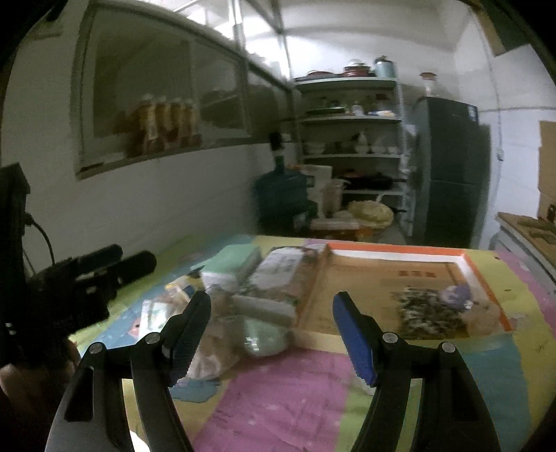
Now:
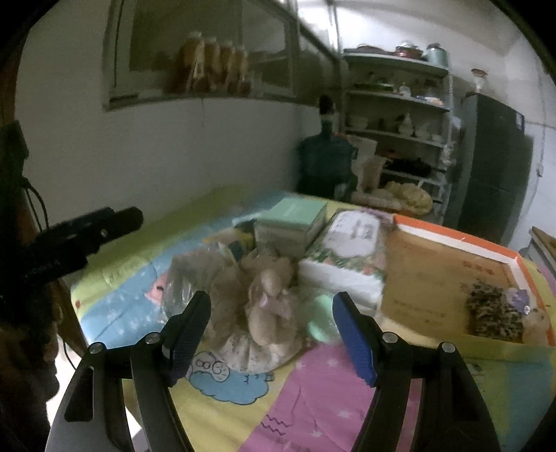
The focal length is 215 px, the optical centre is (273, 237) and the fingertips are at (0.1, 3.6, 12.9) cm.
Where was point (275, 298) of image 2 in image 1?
[212, 324]
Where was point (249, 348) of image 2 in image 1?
[201, 361]
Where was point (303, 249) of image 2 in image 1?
[237, 285]
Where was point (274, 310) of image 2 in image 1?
[211, 333]
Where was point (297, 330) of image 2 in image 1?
[233, 347]
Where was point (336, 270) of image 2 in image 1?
[256, 300]
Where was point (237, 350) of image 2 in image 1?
[193, 364]
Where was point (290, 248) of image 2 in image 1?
[228, 286]
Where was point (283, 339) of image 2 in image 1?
[221, 353]
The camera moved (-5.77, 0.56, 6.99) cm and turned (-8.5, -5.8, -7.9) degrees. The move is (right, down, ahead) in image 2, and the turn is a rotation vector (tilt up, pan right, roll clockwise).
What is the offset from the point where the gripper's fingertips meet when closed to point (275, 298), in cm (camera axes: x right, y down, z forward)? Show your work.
Same point in image 1: (212, 324)
Lens distortion: too large to triangulate
Estimated depth ≈ 16.2 cm
Right of the camera = (x - centre x) · depth / focal length = (275 - 273) · 16.2 / 215 = 0.2 cm
Down from the camera = (y - centre y) · depth / focal length = (298 - 237) · 16.2 / 215 = 4.6 cm
From the fingertips = (right, down, depth) - fingertips = (0.2, 4.6, 16.2) - (0.1, 3.6, 12.9) = (0.1, 1.0, 3.3) cm
Between the fingers? no
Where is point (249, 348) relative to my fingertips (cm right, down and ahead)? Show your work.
Same point in image 1: (201, 361)
Lens distortion: too large to triangulate
Estimated depth ≈ 16.2 cm
Right of the camera ≈ -2.0 cm
Down from the camera ≈ 9.2 cm
From the fingertips = (right, down, depth) - fingertips = (-2.0, 9.2, 16.2) - (0.1, 3.6, 12.9) = (-2.1, 5.6, 3.3) cm
Between the fingers? no
